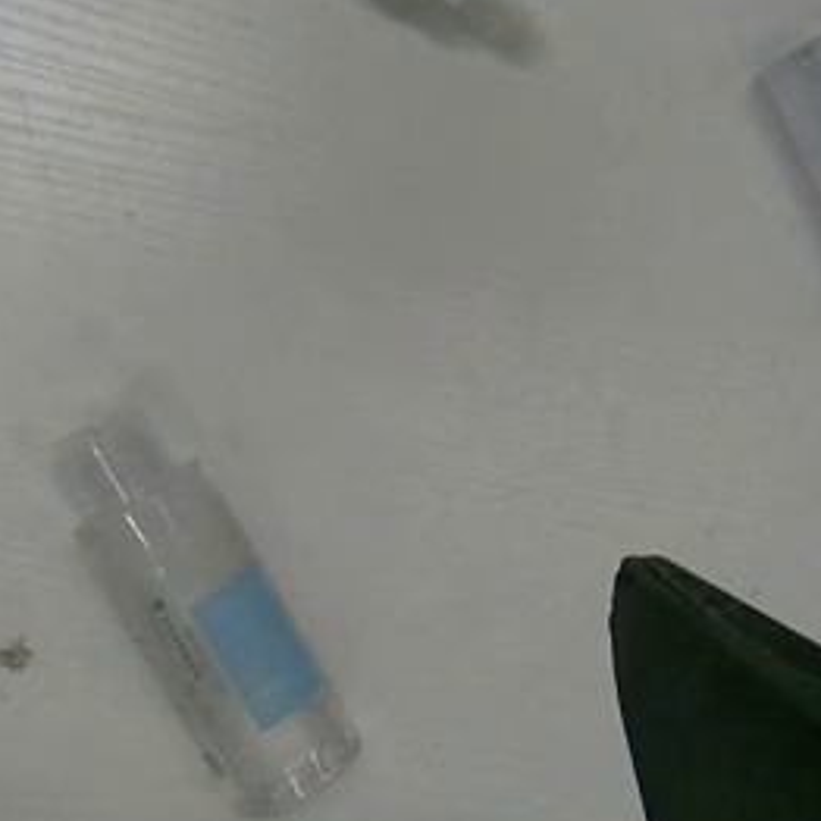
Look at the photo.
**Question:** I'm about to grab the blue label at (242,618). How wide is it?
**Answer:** 0.9 inches.

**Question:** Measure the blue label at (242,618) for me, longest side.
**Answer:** 1.5 inches.

